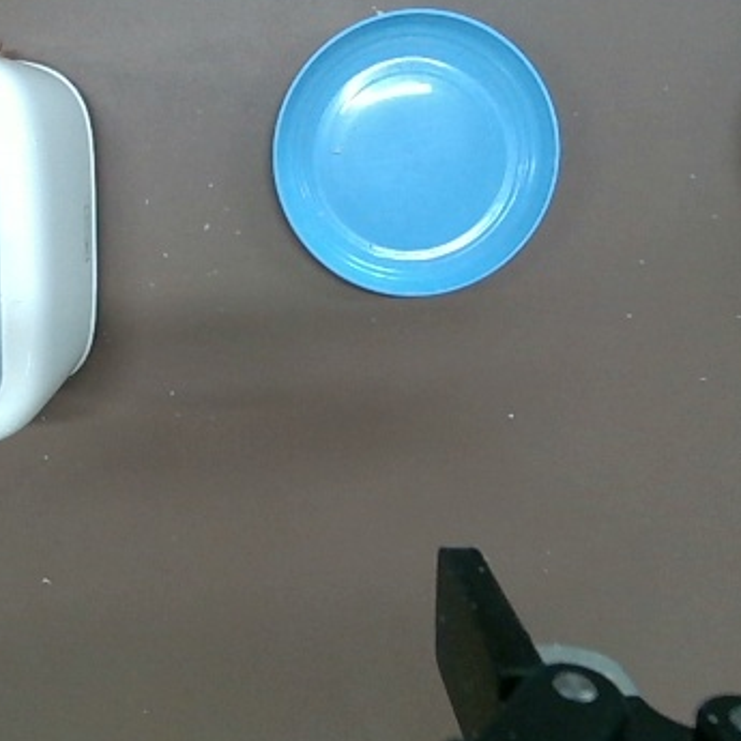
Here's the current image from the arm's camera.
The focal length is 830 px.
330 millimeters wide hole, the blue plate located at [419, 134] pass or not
Yep

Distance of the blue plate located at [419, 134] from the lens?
Around 590 millimeters

